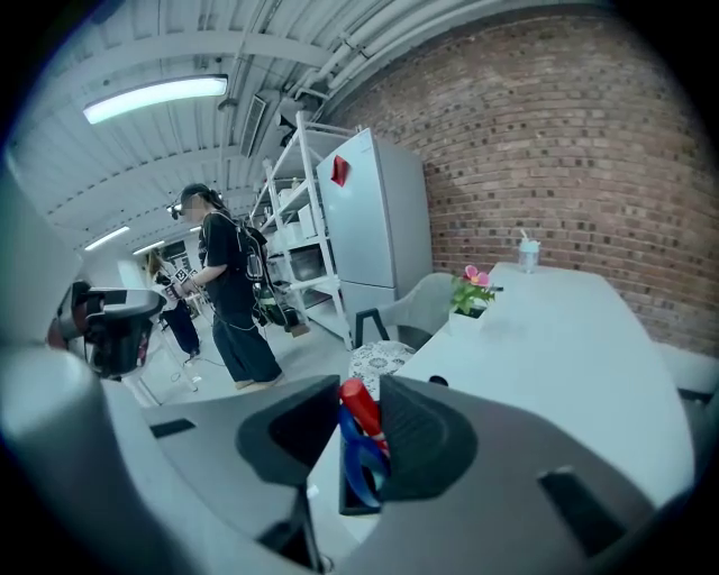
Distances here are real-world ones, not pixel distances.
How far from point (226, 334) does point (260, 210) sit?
249.2 centimetres

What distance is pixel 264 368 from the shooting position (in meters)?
1.179

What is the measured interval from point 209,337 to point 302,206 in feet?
8.684

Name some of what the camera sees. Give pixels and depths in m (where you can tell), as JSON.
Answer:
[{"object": "holder", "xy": [357, 500]}, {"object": "fridge", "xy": [378, 215], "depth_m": 0.828}, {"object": "cup", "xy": [528, 253]}, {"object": "red pen", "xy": [357, 405], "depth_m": 0.094}]

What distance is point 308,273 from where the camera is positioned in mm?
1862

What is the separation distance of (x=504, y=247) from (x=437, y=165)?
73.6 cm

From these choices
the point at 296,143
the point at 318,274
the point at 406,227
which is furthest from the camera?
the point at 318,274

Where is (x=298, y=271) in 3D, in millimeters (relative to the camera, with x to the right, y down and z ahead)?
(-705, -192, 1862)

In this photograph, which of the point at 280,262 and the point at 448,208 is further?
the point at 280,262

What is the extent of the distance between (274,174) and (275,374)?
199.7cm

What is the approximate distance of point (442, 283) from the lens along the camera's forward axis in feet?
2.119

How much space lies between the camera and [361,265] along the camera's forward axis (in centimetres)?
105.4

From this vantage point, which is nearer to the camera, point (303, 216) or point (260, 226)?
point (303, 216)

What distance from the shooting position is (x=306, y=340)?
182.3cm

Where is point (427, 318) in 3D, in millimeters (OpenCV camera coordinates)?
(299, 135, 723)

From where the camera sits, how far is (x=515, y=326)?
341 mm

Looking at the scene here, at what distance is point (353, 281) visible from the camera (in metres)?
1.171

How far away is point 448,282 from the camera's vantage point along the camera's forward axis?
619 millimetres
